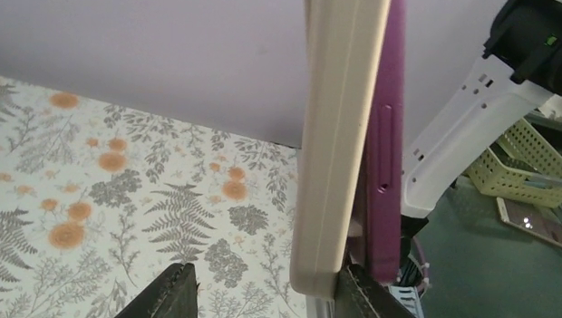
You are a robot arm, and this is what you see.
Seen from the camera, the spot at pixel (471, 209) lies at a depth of 0.796 meters.
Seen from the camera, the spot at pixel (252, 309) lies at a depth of 0.491 meters.
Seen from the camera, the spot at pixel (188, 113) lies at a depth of 0.785 meters.
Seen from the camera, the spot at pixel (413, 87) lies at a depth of 0.761 meters.
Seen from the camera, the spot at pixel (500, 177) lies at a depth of 0.807 meters.
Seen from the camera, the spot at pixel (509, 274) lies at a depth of 0.690 meters.
